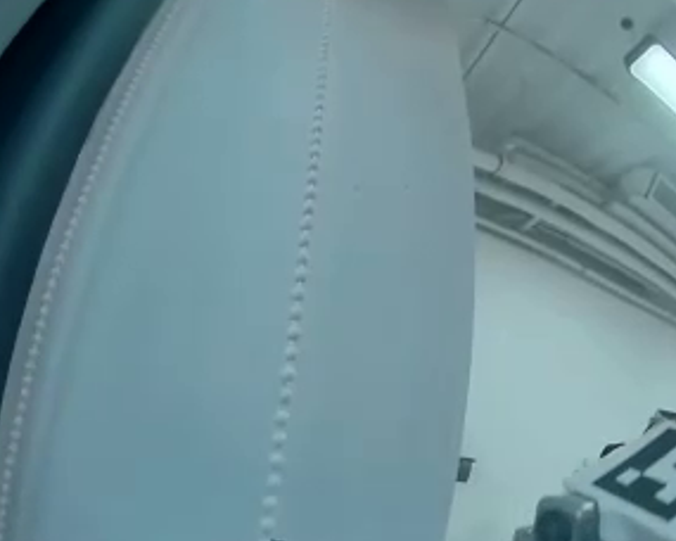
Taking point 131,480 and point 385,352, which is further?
point 385,352

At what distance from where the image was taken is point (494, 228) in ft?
7.487

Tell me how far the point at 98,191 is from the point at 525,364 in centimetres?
230.1

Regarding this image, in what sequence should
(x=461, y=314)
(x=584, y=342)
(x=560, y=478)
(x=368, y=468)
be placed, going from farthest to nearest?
(x=584, y=342) → (x=560, y=478) → (x=461, y=314) → (x=368, y=468)

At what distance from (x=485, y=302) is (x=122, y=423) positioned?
2.193 meters

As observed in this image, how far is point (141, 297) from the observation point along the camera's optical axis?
15.6cm

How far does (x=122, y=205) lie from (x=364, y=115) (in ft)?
0.512

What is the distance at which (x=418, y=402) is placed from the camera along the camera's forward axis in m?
0.173

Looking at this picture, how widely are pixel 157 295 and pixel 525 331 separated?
7.655 feet

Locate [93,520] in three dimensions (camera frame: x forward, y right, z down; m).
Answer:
(0.109, -0.108, 0.109)

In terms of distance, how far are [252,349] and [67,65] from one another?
18.6 centimetres

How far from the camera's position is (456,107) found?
26.5 centimetres

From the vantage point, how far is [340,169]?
21.4 centimetres

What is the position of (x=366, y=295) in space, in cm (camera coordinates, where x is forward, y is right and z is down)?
(18.8, 1.5, 1.2)

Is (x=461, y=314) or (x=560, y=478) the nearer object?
(x=461, y=314)

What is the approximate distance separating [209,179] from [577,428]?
259.1cm

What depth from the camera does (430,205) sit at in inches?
8.69

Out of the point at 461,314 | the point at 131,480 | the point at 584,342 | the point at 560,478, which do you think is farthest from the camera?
the point at 584,342

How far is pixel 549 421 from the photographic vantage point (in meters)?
1.936

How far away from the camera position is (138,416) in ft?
0.445

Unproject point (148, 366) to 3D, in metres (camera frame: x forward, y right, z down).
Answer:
(0.145, -0.087, 0.042)

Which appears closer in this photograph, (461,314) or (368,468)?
(368,468)

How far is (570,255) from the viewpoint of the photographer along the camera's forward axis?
7.836 feet
